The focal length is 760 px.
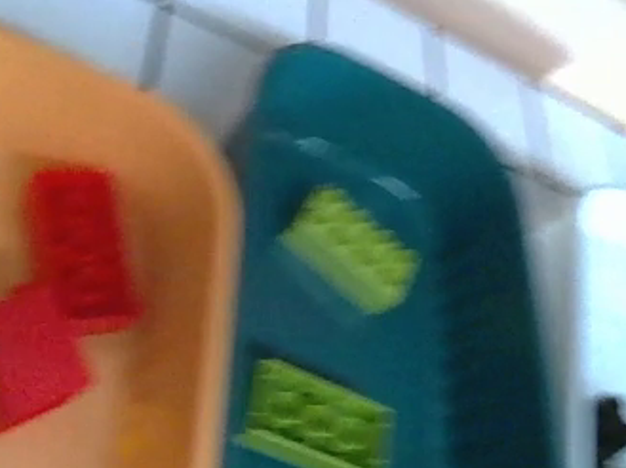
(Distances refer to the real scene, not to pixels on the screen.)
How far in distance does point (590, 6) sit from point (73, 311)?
17.33 inches

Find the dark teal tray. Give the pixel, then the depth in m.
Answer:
(497, 362), 0.371 m

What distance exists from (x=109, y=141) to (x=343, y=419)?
0.152 metres

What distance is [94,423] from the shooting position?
0.286 m

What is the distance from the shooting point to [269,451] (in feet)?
1.019

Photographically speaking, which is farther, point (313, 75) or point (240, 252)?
point (313, 75)

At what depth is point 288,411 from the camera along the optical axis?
0.316 metres

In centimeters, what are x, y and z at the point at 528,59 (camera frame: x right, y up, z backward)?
(17.0, 13.8, -59.0)

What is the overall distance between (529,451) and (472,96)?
0.922 ft

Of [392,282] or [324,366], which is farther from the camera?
[392,282]

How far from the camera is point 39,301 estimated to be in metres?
0.262

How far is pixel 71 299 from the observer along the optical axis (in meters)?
0.281

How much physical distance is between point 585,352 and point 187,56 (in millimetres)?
254

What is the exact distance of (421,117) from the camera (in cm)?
39.8

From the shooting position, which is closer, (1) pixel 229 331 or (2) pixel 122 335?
(1) pixel 229 331

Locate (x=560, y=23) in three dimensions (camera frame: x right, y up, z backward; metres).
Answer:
(0.186, 0.158, -0.559)

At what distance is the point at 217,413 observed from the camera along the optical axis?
0.808 ft

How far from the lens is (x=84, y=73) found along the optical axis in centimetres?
27.6
